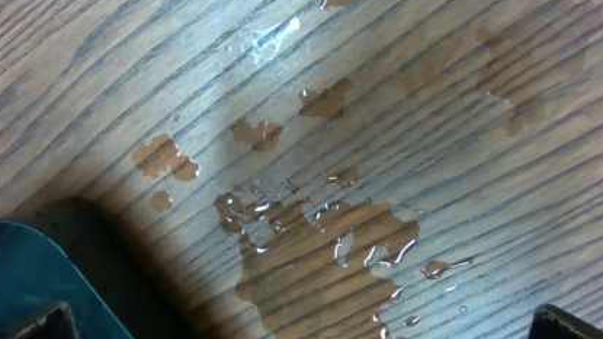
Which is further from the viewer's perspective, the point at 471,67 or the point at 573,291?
the point at 573,291

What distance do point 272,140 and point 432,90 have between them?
65mm

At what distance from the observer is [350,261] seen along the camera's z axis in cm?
20.1

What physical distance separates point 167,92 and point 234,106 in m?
0.027

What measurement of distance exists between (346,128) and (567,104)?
84 mm

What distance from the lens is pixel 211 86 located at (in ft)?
0.602

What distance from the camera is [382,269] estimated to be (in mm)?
201

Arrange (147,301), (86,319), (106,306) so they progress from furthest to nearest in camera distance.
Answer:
1. (86,319)
2. (147,301)
3. (106,306)

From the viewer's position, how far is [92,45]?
182 millimetres

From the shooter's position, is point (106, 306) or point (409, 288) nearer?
point (106, 306)

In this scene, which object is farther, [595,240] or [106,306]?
[595,240]

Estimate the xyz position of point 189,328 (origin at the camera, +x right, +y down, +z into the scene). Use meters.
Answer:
(-0.050, 0.071, 0.213)

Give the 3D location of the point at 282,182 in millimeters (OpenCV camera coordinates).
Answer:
(-8, 5, 193)

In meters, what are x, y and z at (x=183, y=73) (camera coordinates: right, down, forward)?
(-0.046, -0.037, 0.183)

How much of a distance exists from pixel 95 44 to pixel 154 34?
24 mm

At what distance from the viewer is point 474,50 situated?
0.572 feet

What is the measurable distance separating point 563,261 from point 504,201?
0.037m

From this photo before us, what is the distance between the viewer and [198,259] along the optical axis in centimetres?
20.4

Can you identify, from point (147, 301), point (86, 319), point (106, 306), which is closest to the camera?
point (106, 306)

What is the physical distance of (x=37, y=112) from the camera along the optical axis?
0.191 meters

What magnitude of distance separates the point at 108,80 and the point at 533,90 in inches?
6.49

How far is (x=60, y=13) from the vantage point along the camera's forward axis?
179 millimetres

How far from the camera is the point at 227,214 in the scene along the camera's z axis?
0.649 feet
